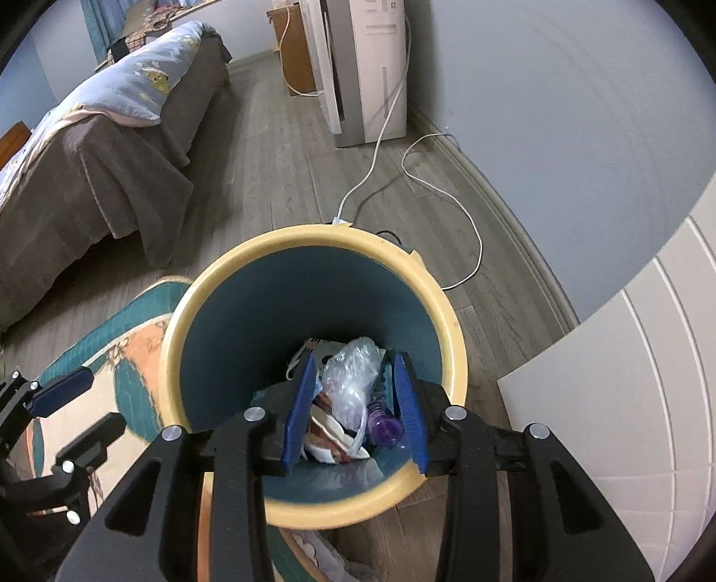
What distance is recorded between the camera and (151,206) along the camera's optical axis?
0.54 meters

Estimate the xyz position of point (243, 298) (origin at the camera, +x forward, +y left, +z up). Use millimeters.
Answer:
(274, 119, -7)

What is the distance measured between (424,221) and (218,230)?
1.709 feet

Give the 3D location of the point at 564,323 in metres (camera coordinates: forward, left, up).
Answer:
(0.404, -0.376, -0.057)

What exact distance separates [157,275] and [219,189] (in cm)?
33.1

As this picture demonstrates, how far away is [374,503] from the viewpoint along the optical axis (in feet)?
0.48

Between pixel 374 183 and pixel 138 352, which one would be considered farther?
pixel 374 183

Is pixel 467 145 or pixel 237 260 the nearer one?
pixel 237 260

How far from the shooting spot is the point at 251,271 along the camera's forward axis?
10.43 inches

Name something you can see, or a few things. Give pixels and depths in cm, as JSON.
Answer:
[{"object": "trash bin", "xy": [213, 288], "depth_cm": 24.4}]

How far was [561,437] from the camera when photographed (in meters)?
0.24

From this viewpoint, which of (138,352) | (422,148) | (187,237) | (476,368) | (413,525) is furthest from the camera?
(422,148)

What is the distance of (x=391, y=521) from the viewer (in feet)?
1.06

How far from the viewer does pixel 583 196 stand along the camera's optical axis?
30.4cm

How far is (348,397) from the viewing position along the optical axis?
0.968ft

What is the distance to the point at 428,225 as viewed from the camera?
60.4 centimetres

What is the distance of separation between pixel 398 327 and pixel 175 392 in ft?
0.77

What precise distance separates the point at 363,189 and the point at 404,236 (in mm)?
190
